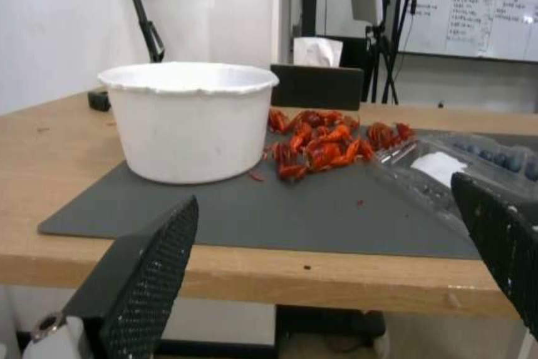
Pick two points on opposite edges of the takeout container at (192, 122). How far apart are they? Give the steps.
Physical span ≈ 18.0 cm
Edges: (116, 122), (266, 122)
Span in the image = 266 - 116 = 150 px
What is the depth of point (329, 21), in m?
2.649
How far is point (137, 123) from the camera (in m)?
0.343
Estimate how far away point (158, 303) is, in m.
0.086
